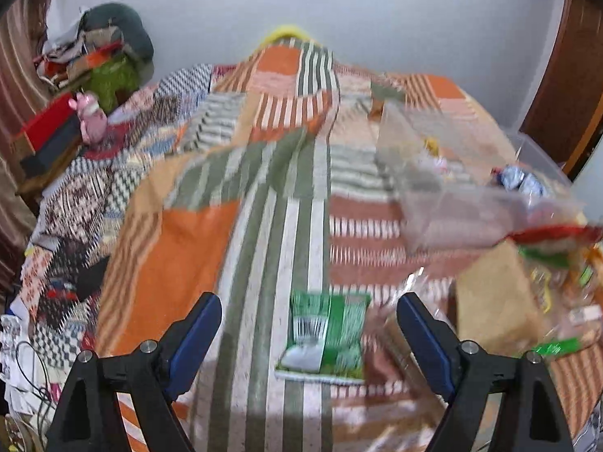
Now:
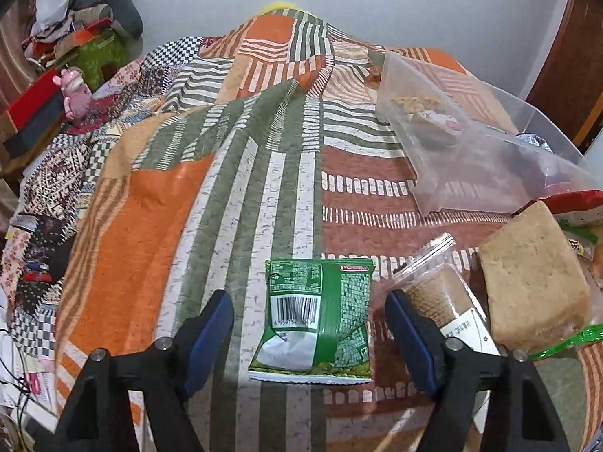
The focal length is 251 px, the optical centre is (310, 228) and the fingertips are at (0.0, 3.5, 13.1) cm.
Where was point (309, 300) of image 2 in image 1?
[320, 321]
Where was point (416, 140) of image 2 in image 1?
[408, 185]
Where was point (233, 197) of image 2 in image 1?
[260, 242]
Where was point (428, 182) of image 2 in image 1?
[417, 222]
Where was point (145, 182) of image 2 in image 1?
[177, 220]
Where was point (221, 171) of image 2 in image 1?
[250, 220]
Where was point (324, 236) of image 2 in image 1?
[331, 272]
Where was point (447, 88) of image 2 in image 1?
[446, 117]
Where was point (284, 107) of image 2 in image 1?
[297, 156]
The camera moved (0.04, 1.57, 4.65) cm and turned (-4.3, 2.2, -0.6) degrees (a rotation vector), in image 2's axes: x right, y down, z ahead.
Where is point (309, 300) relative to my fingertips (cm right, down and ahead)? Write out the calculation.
Match in image 1: (320, 321)
Lens distortion: small
Corrected for the turn = (320, 321) rotated by (4.3, -2.2, 0.6) degrees = (309, 300)
Shift in x = 309 - 309 = 0 px, too small to triangulate
Depth by eye ~ 10.4 cm
Right of the camera = (x - centre x) * depth / focal length = (309 - 310) * 10.4 / 251 = 0.0 cm
Down from the camera = (y - centre y) * depth / focal length = (300 - 228) * 10.4 / 251 = 3.0 cm
Offset = (right, down, depth) - fingertips = (0.0, 3.0, 10.4) - (0.0, 3.5, 13.1) = (0.0, -0.5, -2.7) cm
Between the fingers? maybe
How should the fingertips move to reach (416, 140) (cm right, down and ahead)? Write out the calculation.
Match in image 1: (408, 185)
Lens distortion: too large to triangulate
Depth by eye ~ 17.4 cm
Right of the camera ~ 8.2 cm
Down from the camera ~ -6.8 cm
Offset = (right, down, depth) - fingertips = (8.2, -6.8, 17.4) - (0.0, 3.5, 13.1) = (8.2, -10.3, 4.3) cm
Between the fingers? no
